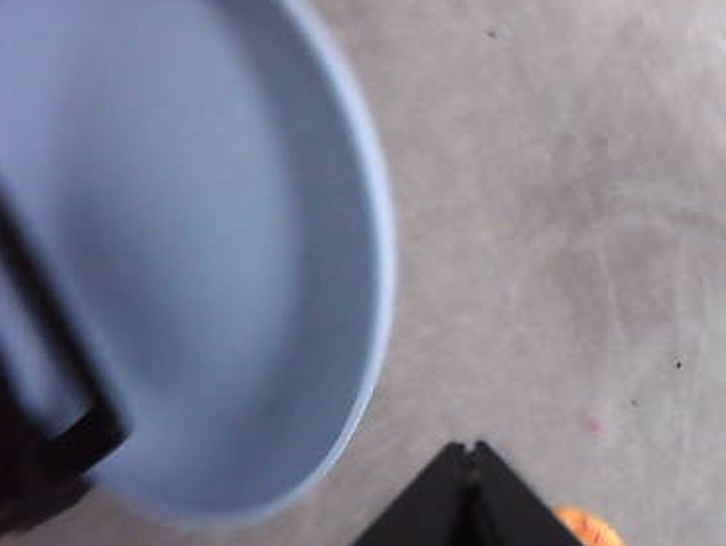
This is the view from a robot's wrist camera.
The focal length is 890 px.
The range from the camera to point 687,195 is 0.614 m.
Relative to the camera, point 646,260 sits at a depth of 0.567 m.
From point 379,59 to point 646,260 it is 0.214 m.
Between point 51,272 and point 687,32, the distance is 0.544 m.
Point 379,59 has a depth from the camera of 0.528 m.
Point 687,32 appears at a camera distance of 0.694 m.
Of point 575,146 and point 51,272, the camera is farther from point 575,146.
The distance from the camera to point 420,77 is 0.538 m.
